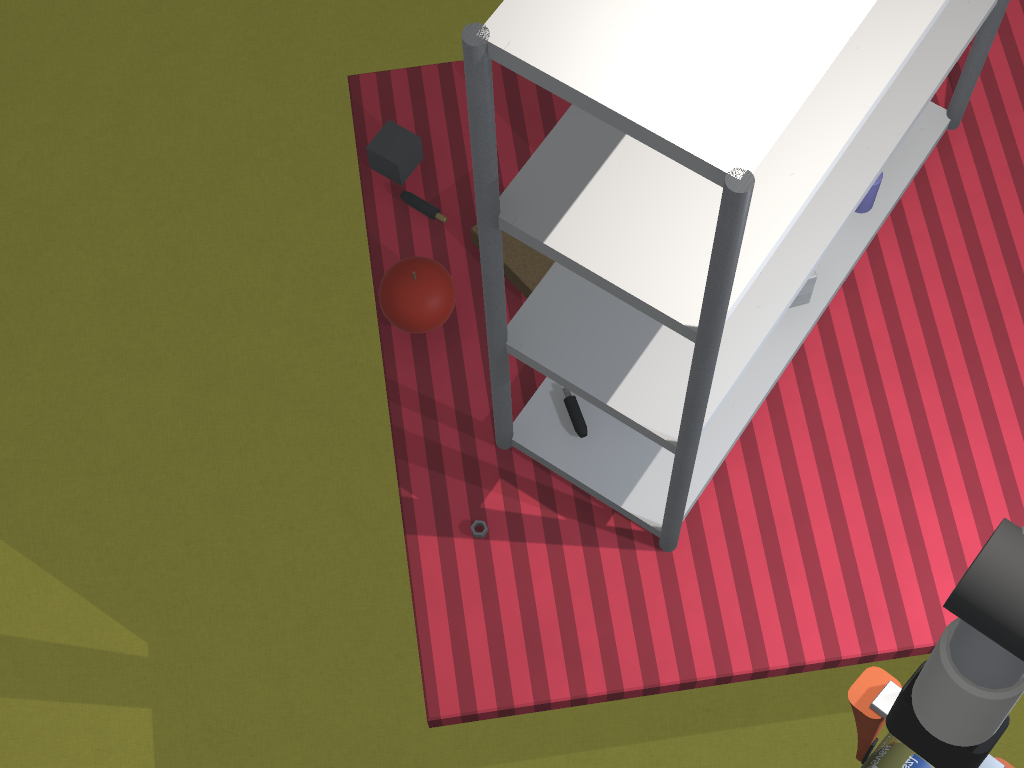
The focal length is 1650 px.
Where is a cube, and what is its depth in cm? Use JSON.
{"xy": [395, 152], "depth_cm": 150.4}
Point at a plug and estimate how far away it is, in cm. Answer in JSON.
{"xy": [575, 413], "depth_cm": 140.4}
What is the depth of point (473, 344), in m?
1.463
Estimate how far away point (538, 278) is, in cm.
145.8
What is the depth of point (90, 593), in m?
2.169
